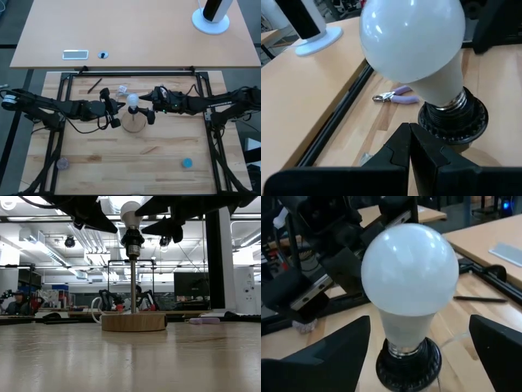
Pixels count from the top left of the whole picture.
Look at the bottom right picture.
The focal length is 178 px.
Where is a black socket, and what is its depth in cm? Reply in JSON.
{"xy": [408, 360], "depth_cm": 12.5}
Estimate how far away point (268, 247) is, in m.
1.592
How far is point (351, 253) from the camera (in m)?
0.165
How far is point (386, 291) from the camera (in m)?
0.092
